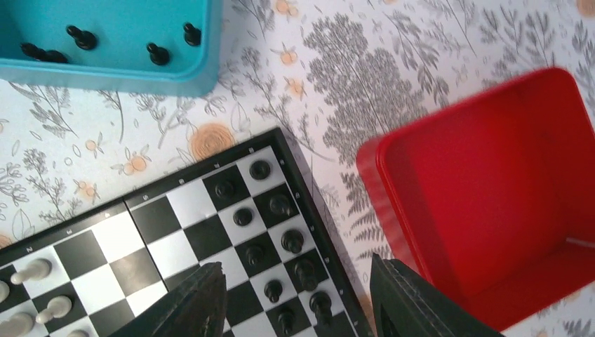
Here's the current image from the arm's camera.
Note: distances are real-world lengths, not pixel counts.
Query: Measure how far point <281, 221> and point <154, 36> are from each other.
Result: Just about 7.7 inches.
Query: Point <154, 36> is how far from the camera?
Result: Approximately 10.2 inches.
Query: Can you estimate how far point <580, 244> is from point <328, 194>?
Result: That's roughly 10.3 inches.
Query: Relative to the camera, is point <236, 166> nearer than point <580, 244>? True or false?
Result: true
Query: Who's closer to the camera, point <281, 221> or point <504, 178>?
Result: Point <281, 221> is in front.
